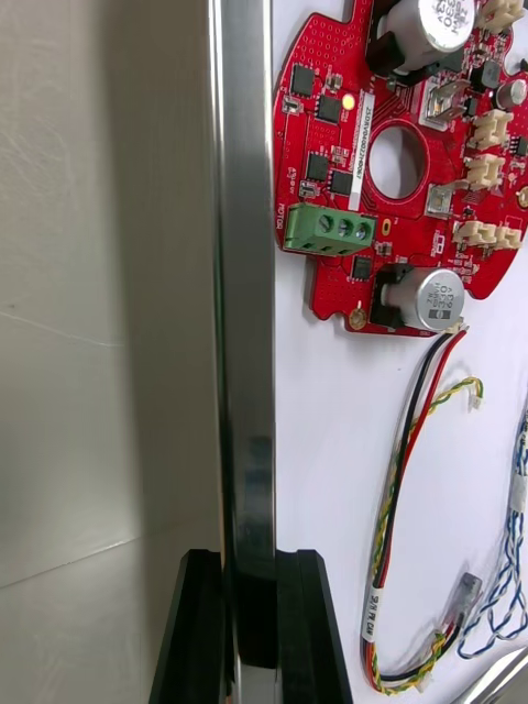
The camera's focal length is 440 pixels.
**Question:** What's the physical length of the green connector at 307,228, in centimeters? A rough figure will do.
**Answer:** 2

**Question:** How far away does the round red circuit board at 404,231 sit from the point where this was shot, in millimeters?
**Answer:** 118

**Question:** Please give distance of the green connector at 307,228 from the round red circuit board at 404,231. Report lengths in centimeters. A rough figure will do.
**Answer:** 3

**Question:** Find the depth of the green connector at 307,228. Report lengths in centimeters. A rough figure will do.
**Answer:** 10

